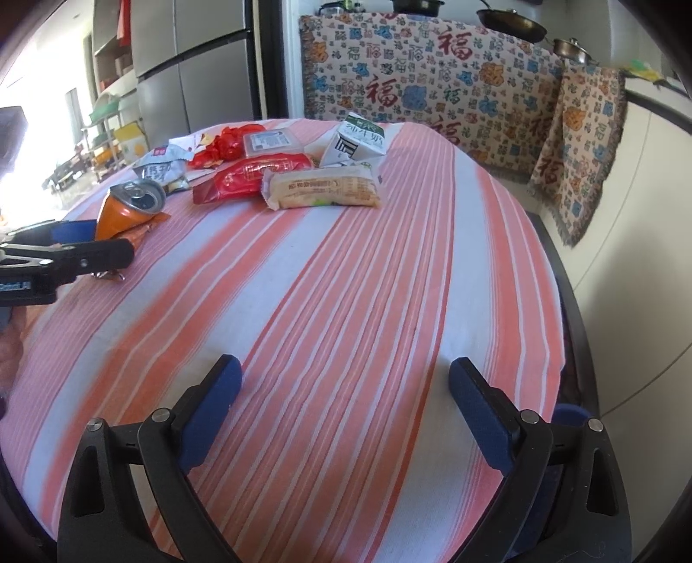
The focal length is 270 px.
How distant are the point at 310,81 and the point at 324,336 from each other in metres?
1.016

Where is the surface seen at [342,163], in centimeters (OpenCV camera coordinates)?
(0.0, -9.7, 19.5)

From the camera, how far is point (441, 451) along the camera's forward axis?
82 millimetres

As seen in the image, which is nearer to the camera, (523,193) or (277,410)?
(277,410)

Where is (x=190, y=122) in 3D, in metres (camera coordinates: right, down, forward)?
(-0.723, -0.772, 0.934)

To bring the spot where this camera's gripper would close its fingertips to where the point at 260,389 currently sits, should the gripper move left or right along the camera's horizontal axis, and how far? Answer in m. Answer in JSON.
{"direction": "left", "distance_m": 0.036}

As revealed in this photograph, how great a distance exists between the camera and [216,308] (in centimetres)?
13.2

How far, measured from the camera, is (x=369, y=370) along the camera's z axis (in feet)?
0.353

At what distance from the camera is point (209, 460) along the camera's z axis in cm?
7.9

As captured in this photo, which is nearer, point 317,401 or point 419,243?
point 317,401

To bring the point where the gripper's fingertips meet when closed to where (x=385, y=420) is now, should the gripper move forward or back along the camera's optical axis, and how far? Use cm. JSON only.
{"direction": "back", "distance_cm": 3.7}

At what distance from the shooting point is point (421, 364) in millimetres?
108

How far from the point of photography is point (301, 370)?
10.9cm

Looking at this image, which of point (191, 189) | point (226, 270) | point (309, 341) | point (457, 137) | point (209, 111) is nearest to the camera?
point (309, 341)

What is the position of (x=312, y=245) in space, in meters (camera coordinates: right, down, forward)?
(-0.020, -0.025, 0.166)

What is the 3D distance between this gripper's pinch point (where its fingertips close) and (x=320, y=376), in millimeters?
25

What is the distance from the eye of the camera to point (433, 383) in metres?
0.101

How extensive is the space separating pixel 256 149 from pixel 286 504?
0.266 metres

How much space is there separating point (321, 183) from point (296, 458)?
0.168 meters

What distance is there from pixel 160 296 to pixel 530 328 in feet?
0.706

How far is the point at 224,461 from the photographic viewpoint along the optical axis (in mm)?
80

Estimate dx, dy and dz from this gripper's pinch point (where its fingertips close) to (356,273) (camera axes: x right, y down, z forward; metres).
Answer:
(0.006, -0.044, 0.019)

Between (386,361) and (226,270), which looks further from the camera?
(226,270)

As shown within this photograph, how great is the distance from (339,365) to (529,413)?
0.078m

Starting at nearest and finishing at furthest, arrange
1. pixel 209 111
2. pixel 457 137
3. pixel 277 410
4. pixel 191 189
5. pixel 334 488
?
pixel 334 488, pixel 277 410, pixel 191 189, pixel 457 137, pixel 209 111

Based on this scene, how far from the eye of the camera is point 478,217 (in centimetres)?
18.3

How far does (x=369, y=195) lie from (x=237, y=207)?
0.108 m
